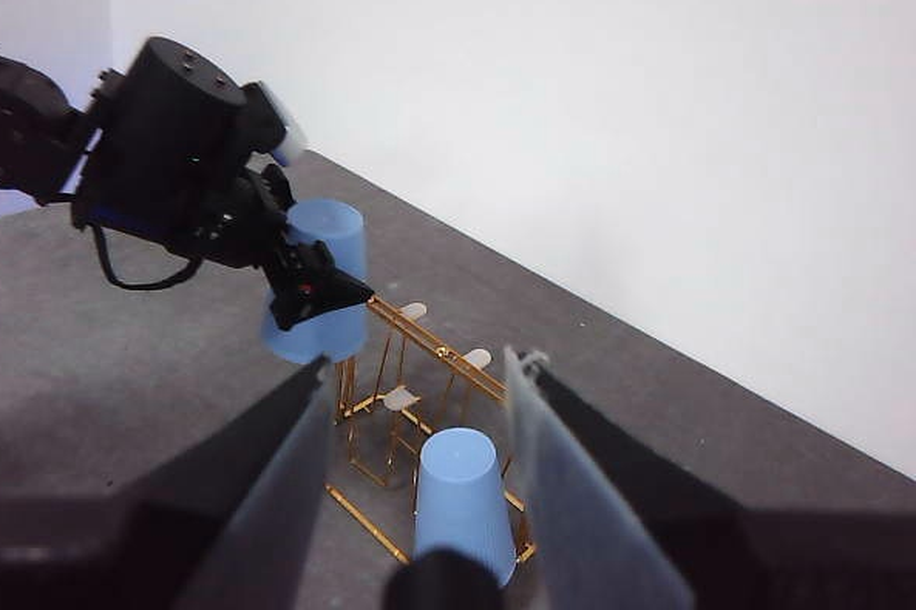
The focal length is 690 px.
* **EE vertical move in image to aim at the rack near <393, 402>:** Down.
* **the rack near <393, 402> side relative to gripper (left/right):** Left.
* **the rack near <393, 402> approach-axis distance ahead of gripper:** 361 mm.
